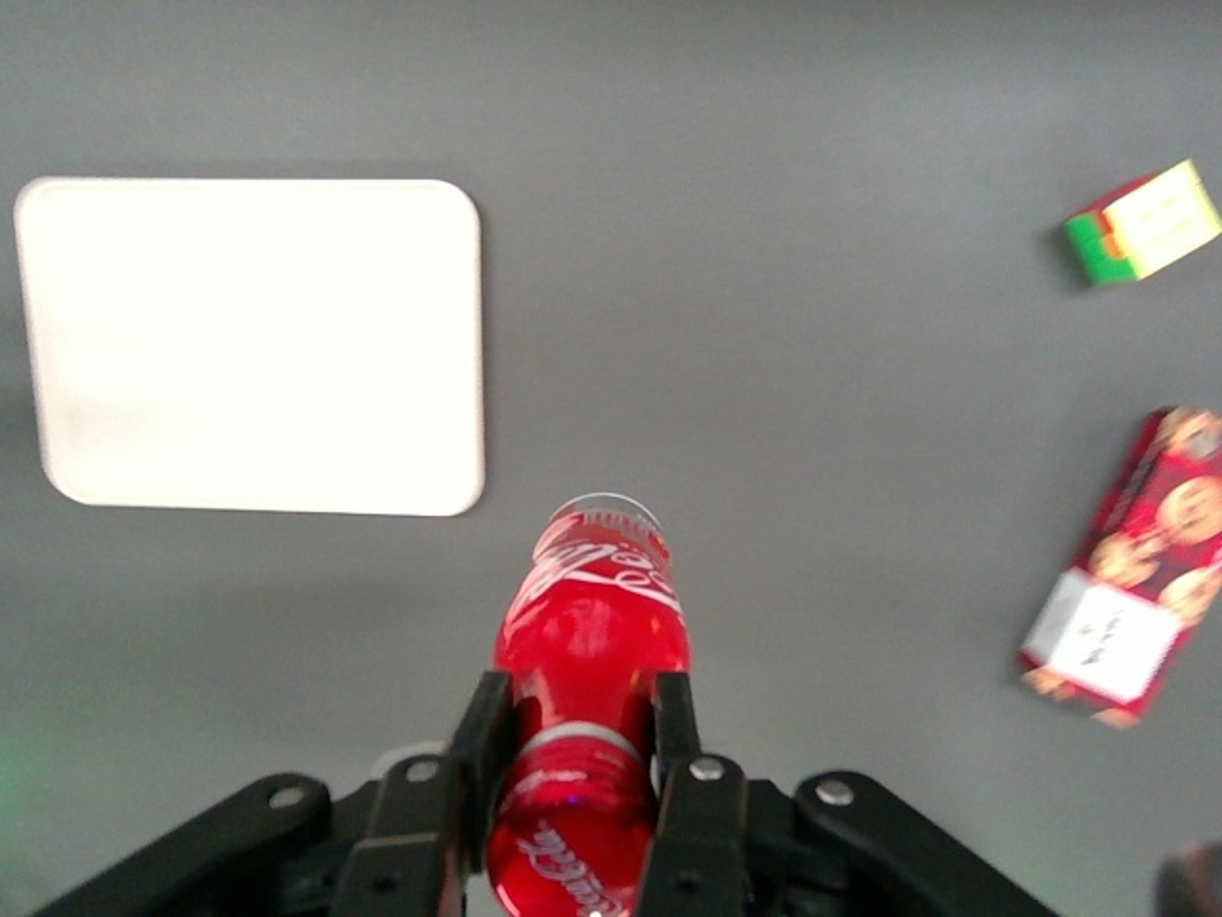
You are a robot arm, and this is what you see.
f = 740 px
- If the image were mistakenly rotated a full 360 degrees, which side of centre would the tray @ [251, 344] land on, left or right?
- Left.
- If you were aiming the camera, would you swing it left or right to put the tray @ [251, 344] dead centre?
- Left.
